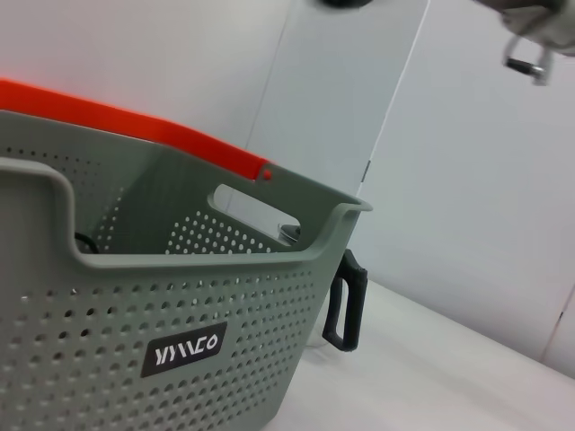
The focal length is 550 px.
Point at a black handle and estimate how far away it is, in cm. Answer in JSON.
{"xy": [350, 271], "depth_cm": 58.0}
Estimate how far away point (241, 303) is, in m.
0.323
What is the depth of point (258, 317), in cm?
34.7
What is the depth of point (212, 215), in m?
0.530
